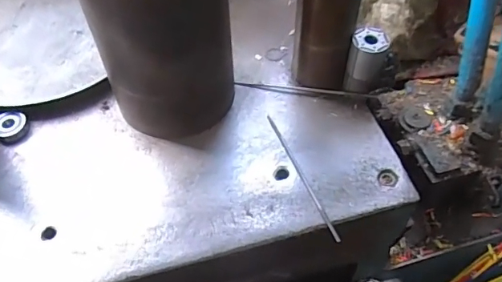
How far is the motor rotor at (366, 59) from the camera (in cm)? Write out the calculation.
Opposite edges: (373, 26), (360, 92)
Real size ≈ 7.3 cm
Apparent size = √((373 − 360)² + (92 − 26)²) = 67 px
Focal length ≈ 450 px
Depth = focal length × real size ÷ apparent size = 450 × 7.3 ÷ 67 = 49.0 cm
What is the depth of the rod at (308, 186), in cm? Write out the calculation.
Opposite edges: (267, 115), (339, 242)
Real size ≈ 14.6 cm
Apparent size = √((339 − 267)² + (242 − 115)²) = 146 px
Depth = focal length × real size ÷ apparent size = 450 × 14.6 ÷ 146 = 45.0 cm
